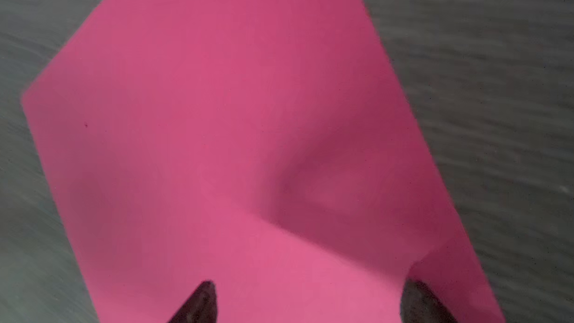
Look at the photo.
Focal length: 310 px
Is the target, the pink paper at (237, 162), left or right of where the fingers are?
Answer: Left
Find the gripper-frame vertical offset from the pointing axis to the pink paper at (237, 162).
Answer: Up 2.2 centimeters
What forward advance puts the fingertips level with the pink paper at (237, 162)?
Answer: 3.5 centimeters
